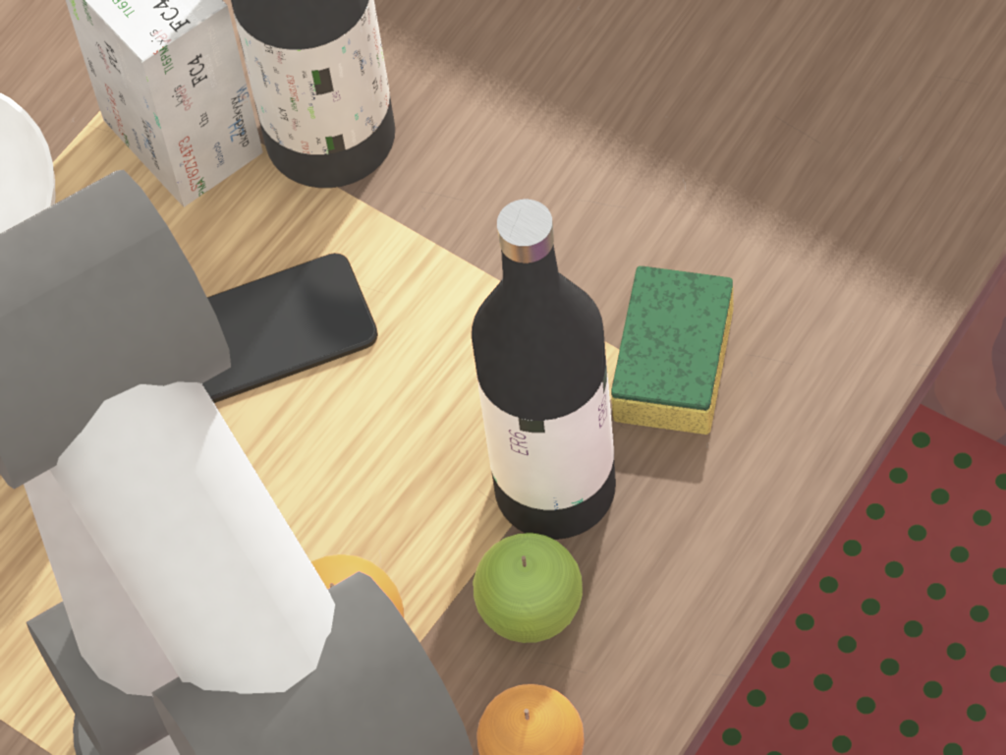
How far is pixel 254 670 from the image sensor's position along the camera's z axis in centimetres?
128.1

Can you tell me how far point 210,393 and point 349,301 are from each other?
0.109 metres

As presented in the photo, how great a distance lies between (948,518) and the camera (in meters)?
2.721

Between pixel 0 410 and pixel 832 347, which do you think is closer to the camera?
pixel 0 410

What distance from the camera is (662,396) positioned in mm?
1923

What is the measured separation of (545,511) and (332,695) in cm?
61.6

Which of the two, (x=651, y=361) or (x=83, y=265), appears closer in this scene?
(x=83, y=265)

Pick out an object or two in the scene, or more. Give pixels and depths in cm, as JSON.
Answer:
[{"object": "bottle", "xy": [543, 385], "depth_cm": 175.7}]

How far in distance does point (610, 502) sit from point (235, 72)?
1.208 feet

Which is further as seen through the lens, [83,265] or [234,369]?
[234,369]

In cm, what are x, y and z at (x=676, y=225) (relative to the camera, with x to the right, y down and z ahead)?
(11.3, -9.9, 202.9)

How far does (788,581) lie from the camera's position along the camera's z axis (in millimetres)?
1895

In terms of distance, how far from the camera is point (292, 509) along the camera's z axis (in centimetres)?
194.3

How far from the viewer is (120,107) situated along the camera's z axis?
2.039m

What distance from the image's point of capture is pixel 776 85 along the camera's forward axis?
2079 millimetres

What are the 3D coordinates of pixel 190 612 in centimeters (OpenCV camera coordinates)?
(-12.8, 9.6, 127.6)

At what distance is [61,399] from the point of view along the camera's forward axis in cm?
124.2

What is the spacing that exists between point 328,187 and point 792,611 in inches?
31.31
